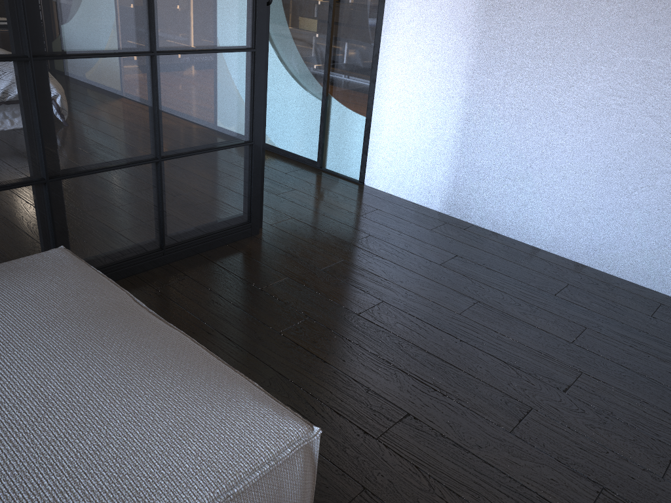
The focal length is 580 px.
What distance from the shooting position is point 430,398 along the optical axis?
1741 mm

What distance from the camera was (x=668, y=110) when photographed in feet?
7.55

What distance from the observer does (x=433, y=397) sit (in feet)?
5.73

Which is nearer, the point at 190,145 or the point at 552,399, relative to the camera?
the point at 552,399

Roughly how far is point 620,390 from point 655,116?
116 cm

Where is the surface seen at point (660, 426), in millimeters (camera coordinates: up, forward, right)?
(-506, 1720, 963)

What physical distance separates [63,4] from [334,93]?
191 cm

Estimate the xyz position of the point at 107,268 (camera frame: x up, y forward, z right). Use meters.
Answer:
(-0.05, 2.15, -0.84)

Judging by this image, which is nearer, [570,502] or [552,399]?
[570,502]

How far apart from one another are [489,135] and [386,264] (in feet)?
2.88

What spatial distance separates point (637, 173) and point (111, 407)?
2267 mm

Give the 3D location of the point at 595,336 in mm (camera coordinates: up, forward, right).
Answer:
(-301, 2138, 956)

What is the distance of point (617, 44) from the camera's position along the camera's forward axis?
2.36 m

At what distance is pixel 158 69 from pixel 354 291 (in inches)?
42.6

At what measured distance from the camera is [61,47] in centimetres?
177

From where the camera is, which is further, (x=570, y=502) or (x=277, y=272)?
(x=277, y=272)

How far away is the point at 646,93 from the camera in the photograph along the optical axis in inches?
92.0

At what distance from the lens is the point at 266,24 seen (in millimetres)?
2358

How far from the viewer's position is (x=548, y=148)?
2663 mm

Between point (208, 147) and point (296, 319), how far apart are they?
0.80 meters

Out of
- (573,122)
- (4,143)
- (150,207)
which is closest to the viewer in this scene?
(4,143)

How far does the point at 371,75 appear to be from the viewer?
322cm

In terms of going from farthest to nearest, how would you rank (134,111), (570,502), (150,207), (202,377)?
(150,207) → (134,111) → (570,502) → (202,377)
